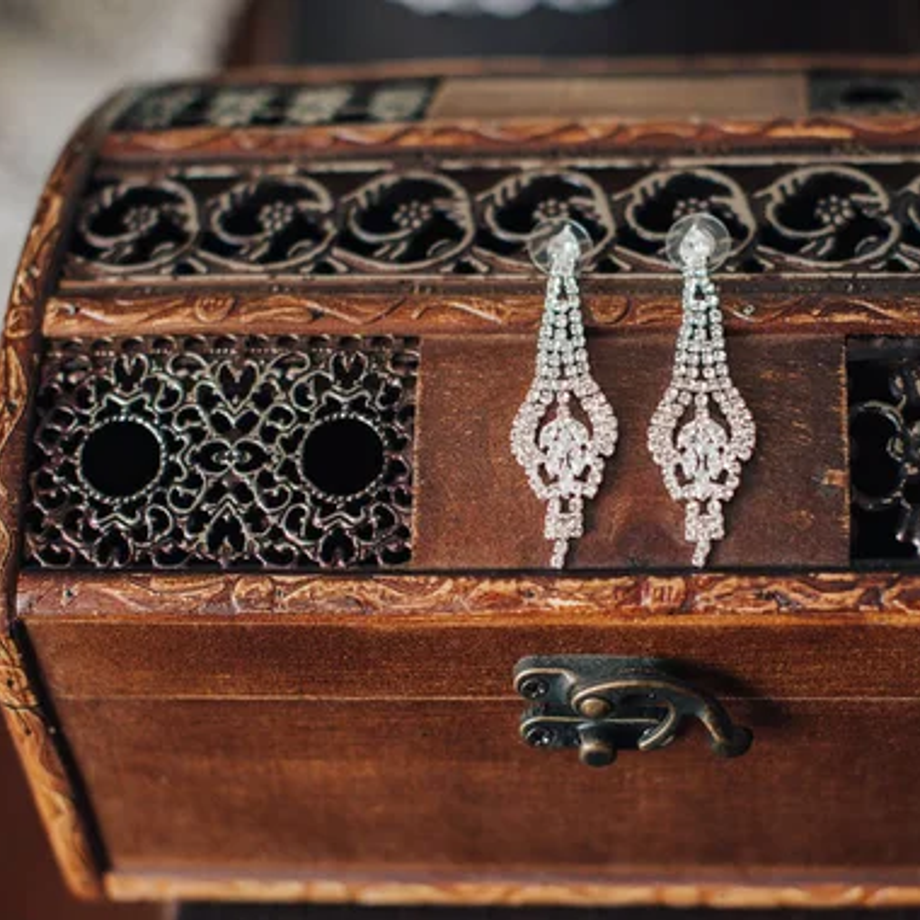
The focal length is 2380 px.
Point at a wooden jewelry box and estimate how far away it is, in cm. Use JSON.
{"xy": [400, 545], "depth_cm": 40.0}
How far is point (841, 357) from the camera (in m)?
0.40
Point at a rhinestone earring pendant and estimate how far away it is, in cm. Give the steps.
Position in the image: (700, 395)
Endpoints: (698, 214), (703, 565)
Size in pixels = √((703 − 698)² + (565 − 214)²) = 351 px
Physical size ≈ 5.9 cm
Distance = focal length × physical size / size in pixels = 2380 × 5.9 / 351 = 40.0 cm
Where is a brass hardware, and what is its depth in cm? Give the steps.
Position in the image: (613, 708)
Endpoints: (514, 688), (749, 732)
Size in pixels = √((749 − 514)² + (732 − 688)²) = 239 px
Physical size ≈ 4.0 cm
Distance = focal length × physical size / size in pixels = 2380 × 4.0 / 239 = 39.8 cm
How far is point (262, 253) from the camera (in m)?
0.42
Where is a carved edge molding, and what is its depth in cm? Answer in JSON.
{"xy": [611, 594], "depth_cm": 39.4}
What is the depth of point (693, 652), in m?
0.40
